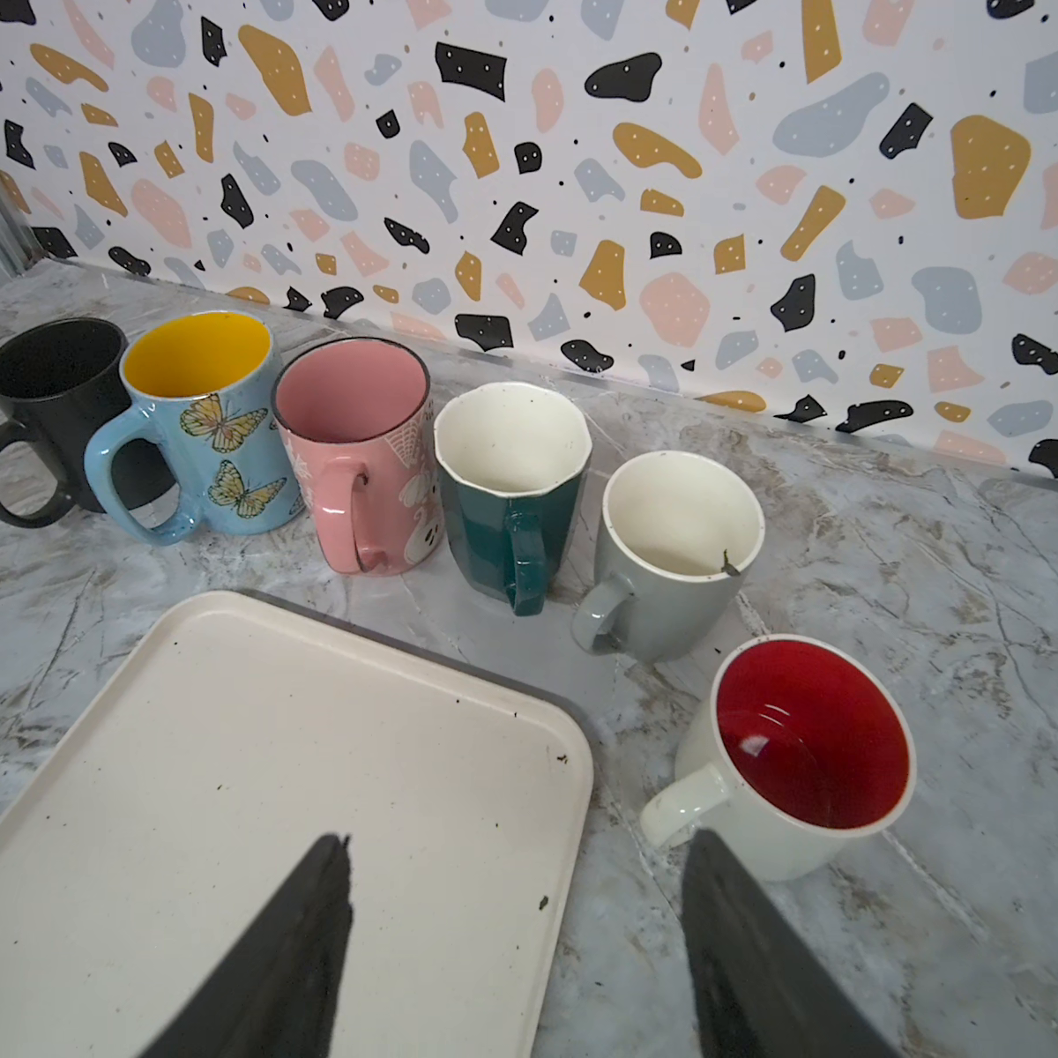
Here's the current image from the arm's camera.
### Turning the picture 90 degrees anticlockwise into portrait, which half would hold the black mug @ x=51, y=372, the top or bottom?
bottom

### If I put my fingers on the left side of the pink mug @ x=351, y=394, from the camera's view, are they between the pink mug @ x=351, y=394 and the black mug @ x=51, y=372?
yes

### Which edge of the photo, right or left, is the pink mug @ x=351, y=394 nearer to?
left

